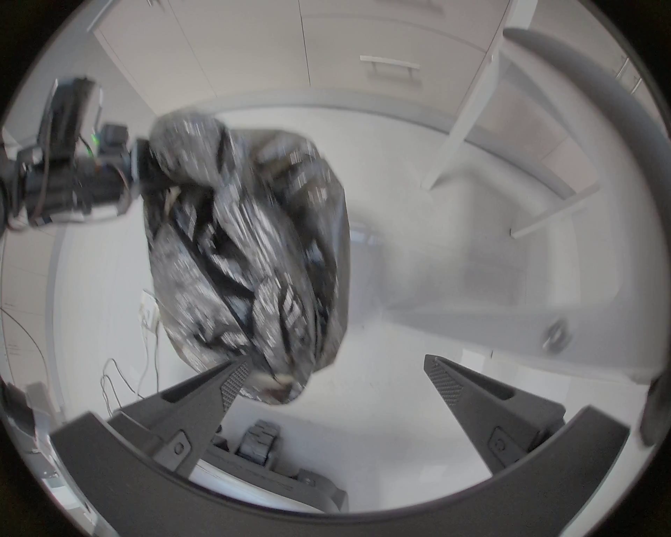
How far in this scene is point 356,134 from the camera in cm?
49.6

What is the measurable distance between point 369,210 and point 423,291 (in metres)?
0.241

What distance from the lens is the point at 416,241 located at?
1.404 feet

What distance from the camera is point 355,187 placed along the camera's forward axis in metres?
0.457

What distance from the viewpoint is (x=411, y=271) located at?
414 mm

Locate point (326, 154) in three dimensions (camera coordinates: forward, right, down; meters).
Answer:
(0.482, -0.027, -0.337)

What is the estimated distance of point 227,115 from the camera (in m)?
0.545

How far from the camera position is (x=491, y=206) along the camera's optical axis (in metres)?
0.444

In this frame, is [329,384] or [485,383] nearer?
[485,383]

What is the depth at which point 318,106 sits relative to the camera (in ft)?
1.734

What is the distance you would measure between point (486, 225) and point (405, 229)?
272 mm

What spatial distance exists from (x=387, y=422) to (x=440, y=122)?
0.909m

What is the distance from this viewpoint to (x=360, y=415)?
352mm

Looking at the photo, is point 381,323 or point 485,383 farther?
point 381,323

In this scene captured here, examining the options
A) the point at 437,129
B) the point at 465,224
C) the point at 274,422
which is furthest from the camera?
the point at 437,129

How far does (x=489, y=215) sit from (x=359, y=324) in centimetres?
50.9

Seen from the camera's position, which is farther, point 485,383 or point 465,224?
point 465,224

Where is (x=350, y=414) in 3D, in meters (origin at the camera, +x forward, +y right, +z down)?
(0.353, 0.034, 0.340)

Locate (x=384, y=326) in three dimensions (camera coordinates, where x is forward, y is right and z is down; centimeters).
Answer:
(39.2, 11.2, 12.9)

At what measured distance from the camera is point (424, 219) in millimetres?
438

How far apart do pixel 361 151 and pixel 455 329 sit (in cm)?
55.2

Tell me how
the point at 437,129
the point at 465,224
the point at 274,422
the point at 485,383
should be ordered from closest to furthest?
1. the point at 485,383
2. the point at 274,422
3. the point at 465,224
4. the point at 437,129

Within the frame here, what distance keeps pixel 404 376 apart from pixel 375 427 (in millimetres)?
150
